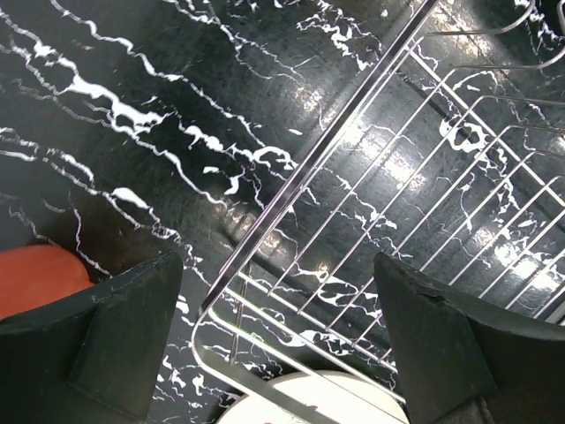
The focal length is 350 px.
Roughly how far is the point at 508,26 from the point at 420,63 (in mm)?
69

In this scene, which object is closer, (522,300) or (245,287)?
(245,287)

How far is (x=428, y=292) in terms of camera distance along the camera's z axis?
0.320 ft

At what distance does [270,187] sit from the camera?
0.875 ft

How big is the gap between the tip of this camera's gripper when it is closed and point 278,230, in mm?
129

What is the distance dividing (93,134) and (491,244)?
1.100 ft

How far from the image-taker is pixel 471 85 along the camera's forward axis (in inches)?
10.26

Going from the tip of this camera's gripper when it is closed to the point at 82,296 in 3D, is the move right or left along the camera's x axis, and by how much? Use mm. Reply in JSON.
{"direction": "left", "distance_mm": 52}

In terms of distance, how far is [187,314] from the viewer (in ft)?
0.951

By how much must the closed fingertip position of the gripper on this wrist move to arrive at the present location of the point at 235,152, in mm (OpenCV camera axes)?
(-34, -66, 107)

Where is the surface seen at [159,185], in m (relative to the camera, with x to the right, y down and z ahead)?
(-0.093, -0.023, 0.257)

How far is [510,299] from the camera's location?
1.057 ft

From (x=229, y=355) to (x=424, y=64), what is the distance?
28.6 cm

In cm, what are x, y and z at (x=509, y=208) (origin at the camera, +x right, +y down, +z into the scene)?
(19.5, -0.6, 29.4)

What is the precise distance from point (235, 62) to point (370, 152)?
0.393 feet

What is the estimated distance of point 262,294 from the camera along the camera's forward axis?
292 millimetres

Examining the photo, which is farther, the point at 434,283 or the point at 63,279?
the point at 63,279

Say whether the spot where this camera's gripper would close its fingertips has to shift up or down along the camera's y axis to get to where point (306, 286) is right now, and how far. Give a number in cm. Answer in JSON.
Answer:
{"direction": "down", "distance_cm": 4.2}

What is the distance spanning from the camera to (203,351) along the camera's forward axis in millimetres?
300

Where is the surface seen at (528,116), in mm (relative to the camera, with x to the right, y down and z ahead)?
(196, -79, 273)

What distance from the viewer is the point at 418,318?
0.102 meters

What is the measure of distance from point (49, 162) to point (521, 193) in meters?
0.374

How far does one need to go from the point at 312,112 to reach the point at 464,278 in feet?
0.668

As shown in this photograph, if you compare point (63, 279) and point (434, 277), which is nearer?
point (63, 279)

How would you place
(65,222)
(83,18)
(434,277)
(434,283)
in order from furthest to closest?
(434,277) → (65,222) → (83,18) → (434,283)

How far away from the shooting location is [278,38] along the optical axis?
23.7 centimetres

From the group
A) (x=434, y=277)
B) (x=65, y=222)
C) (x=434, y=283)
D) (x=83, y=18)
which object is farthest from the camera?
(x=434, y=277)
